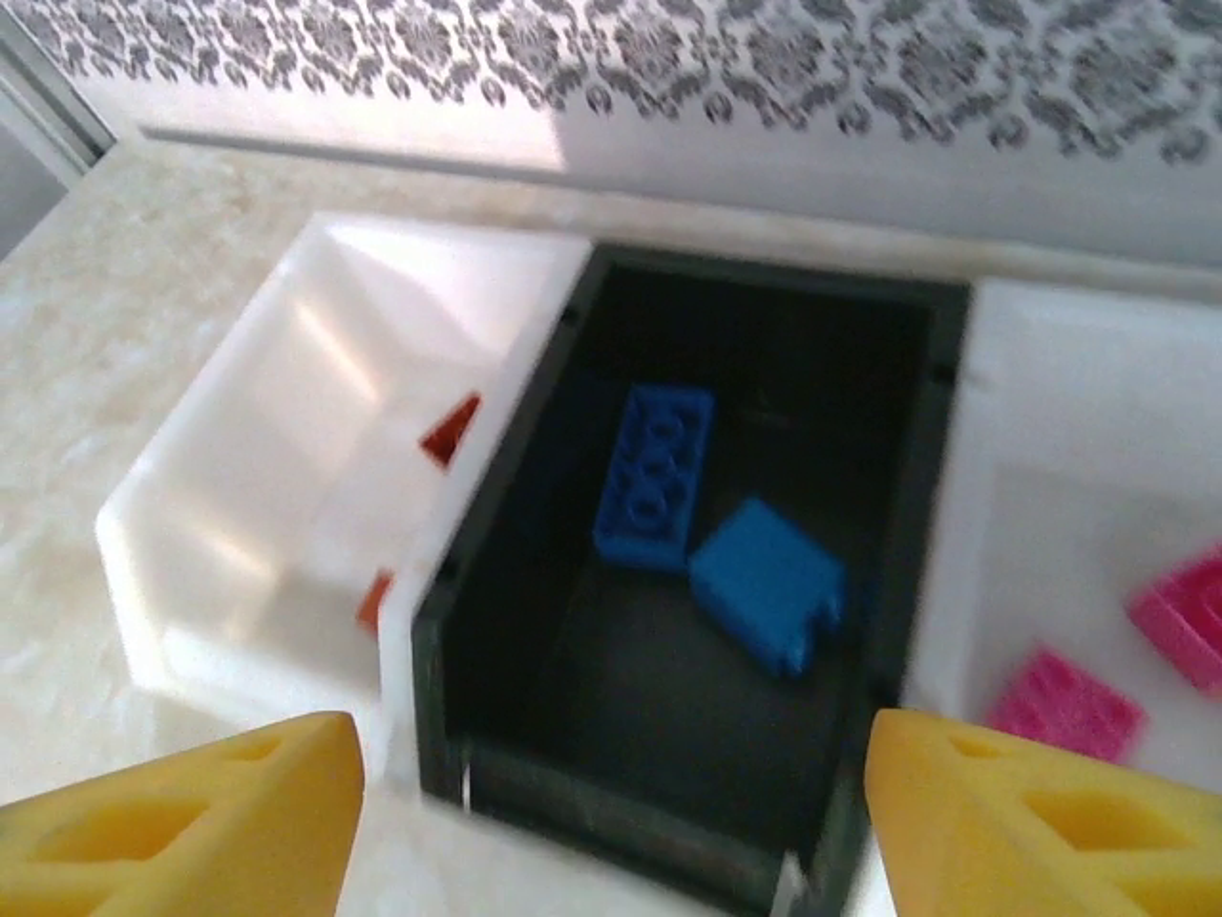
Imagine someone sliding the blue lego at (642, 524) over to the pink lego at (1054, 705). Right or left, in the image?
right

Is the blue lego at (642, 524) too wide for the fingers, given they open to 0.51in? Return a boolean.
true

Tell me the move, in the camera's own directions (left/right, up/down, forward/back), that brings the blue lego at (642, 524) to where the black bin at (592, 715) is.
0.7in to the left; 2.5in down; 0.3in back

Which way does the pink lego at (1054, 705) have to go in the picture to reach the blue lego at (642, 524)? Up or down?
up

